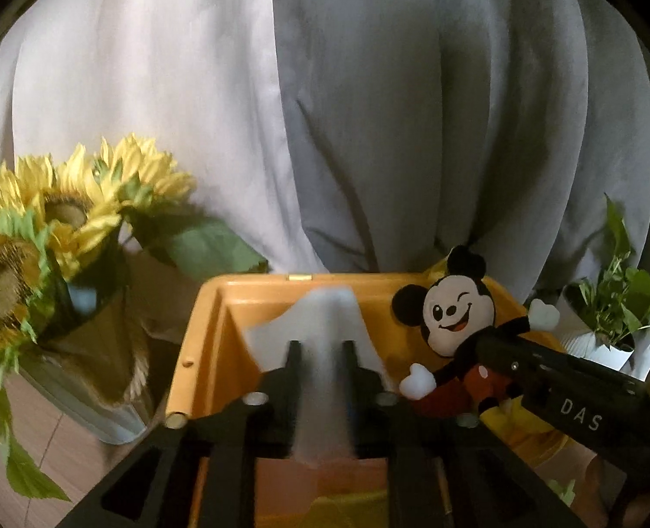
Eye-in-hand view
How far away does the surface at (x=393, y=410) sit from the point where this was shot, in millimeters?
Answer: 68 mm
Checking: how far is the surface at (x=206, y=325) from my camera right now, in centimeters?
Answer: 15.5 cm
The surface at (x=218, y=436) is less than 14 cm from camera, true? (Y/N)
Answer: Y
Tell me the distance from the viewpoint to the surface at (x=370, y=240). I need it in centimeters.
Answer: 28.7 cm
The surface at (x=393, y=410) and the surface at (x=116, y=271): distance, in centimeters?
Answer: 18.6 cm
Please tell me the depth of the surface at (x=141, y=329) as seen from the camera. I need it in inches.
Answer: 6.6 in
